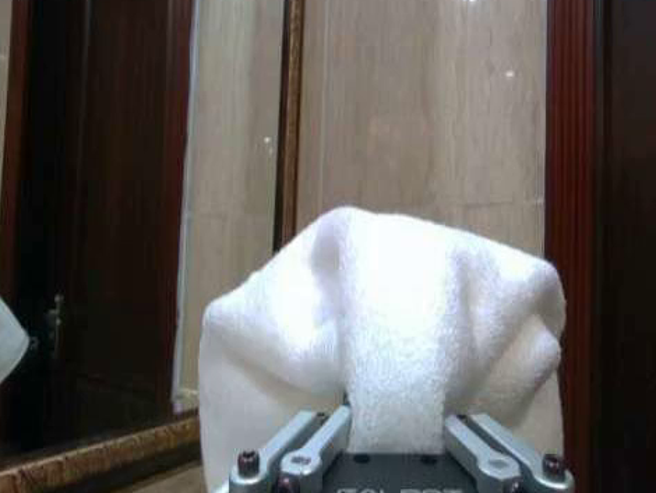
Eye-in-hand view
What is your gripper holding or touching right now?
My gripper is holding a white towel.

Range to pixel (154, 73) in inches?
46.0

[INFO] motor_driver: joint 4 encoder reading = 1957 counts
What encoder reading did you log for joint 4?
The logged encoder reading for joint 4 was 1957 counts.

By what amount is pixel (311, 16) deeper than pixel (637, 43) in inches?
8.7

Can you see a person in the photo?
No, there is no person in view.

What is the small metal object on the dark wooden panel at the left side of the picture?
A door handle

